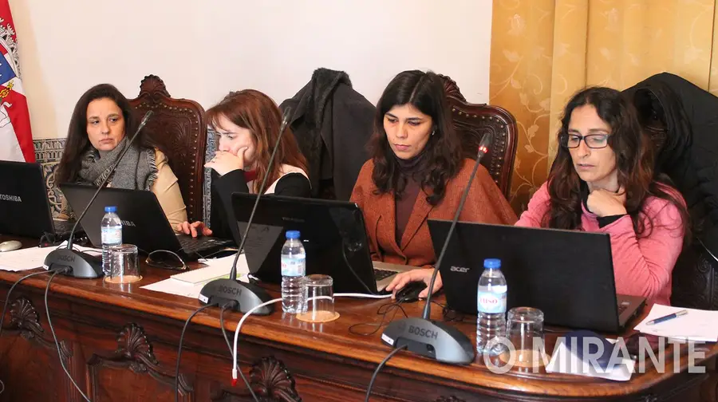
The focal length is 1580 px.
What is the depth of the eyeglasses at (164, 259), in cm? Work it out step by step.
Edge pixels: (145, 259), (187, 266)
True size ~ 10.8 cm
Size in the image = sqrt((187 - 145)**2 + (266 - 259)**2) = 43 px
Distance = focal length * true size / size in the image = 1580 * 10.8 / 43 = 396.8 cm
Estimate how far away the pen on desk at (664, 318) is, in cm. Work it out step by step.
Edge pixels: (646, 324), (687, 311)
True size ~ 9.2 cm
Size in the image = sqrt((687 - 646)**2 + (324 - 311)**2) = 43 px
Distance = focal length * true size / size in the image = 1580 * 9.2 / 43 = 338.0 cm
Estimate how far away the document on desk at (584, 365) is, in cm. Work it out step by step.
Edge pixels: (552, 352), (635, 362)
True size ~ 16.3 cm
Size in the image = sqrt((635 - 552)**2 + (362 - 352)**2) = 84 px
Distance = focal length * true size / size in the image = 1580 * 16.3 / 84 = 306.6 cm
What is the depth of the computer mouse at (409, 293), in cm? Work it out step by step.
Edge pixels: (397, 301), (424, 283)
True size ~ 7.6 cm
Size in the image = sqrt((424 - 397)**2 + (301 - 283)**2) = 32 px
Distance = focal length * true size / size in the image = 1580 * 7.6 / 32 = 375.2 cm
